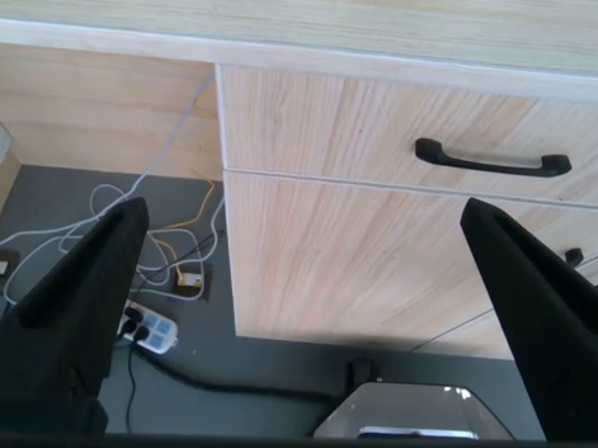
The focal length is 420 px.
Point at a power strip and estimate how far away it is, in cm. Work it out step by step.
Location: (151, 324)
Opposite edges: (140, 347), (156, 312)
Apparent size = sqrt((156 - 140)^2 + (347 - 312)^2) = 38 px
Actual size: about 8.6 cm
Depth = focal length * actual size / apparent size = 420 * 8.6 / 38 = 95.1 cm
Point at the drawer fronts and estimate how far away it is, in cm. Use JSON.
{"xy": [380, 131], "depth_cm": 32.6}
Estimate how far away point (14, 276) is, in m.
1.029
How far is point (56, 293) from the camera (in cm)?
8.9
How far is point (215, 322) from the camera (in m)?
1.039
